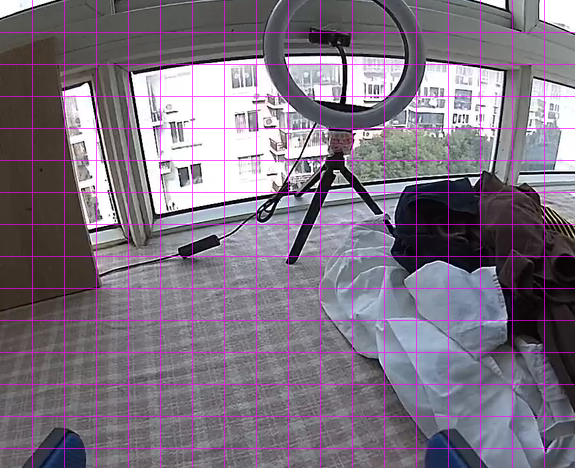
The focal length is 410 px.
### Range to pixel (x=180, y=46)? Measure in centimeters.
~59.8 cm.

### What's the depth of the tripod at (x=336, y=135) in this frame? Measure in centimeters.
~62.2 cm.

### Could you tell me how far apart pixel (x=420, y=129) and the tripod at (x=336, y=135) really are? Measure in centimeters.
~35.4 cm.

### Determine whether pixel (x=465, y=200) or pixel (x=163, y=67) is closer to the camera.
Pixel (x=465, y=200).

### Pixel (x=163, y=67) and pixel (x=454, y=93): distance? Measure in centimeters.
~63.4 cm.

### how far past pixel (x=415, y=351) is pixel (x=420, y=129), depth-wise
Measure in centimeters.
~50.9 cm.

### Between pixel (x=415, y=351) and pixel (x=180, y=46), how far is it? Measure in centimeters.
~55.7 cm.

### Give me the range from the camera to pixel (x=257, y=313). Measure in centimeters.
~53.9 cm.

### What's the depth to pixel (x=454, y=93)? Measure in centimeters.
~86.6 cm.

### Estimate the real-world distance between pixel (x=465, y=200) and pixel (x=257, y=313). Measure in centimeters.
~31.2 cm.

